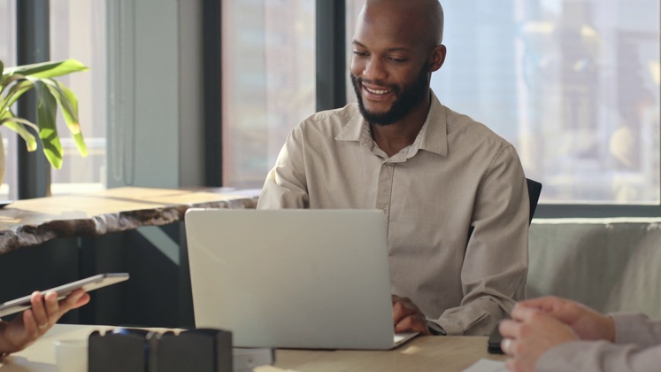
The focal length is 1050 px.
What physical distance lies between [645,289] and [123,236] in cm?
213

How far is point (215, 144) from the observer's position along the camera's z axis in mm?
4929

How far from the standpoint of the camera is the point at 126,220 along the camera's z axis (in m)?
3.49

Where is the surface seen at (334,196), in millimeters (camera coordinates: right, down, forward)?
(9, 26, 2669)

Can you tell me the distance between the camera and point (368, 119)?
2.65m

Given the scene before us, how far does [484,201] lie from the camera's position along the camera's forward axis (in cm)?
254

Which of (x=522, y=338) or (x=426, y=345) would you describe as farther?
(x=426, y=345)

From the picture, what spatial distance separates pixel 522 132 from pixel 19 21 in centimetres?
221

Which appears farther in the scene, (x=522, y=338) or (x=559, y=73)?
(x=559, y=73)

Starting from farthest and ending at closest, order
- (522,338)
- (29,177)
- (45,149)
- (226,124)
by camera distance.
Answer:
(226,124)
(29,177)
(45,149)
(522,338)

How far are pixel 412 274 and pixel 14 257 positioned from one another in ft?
6.33

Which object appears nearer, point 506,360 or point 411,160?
point 506,360

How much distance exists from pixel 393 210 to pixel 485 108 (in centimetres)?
225

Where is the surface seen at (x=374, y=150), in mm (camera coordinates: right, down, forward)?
(111, -91, 2655)

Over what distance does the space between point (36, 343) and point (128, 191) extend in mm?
2401

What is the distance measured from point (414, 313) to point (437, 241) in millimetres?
515

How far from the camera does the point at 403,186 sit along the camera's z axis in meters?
2.60

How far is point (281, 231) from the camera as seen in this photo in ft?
5.83

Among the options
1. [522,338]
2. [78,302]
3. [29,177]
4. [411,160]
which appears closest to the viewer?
[522,338]

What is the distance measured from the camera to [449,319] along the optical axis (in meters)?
2.31

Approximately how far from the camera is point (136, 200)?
12.7 ft

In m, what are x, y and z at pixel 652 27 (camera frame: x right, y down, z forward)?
(1.40, -0.69, 4.60)

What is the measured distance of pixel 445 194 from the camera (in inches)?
101
